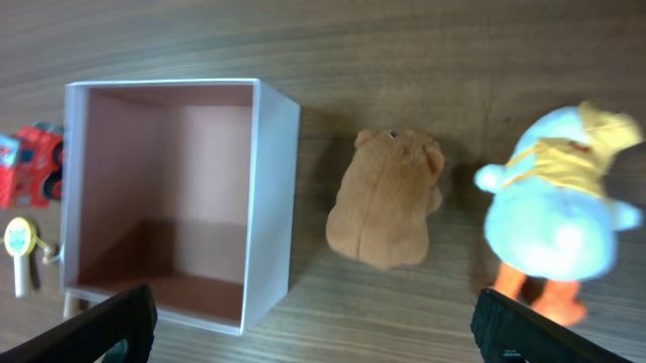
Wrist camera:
Which way is the brown plush @ column 389, row 196, left or right of the gripper jaws?
right

Estimate how far the white duck plush @ column 555, row 218 sits to the left or right of the gripper tips. Measure in cm. Leave out the unit. Use signs: + is right.
+14.3

How far to the side of the end effector does the red toy truck lie? Measure in cm. Leave out the unit. Use signs: + is right.
-32.2

Robot self-check: advance 24 centimetres in gripper direction; still short of the white duck plush @ column 555, row 218?
no

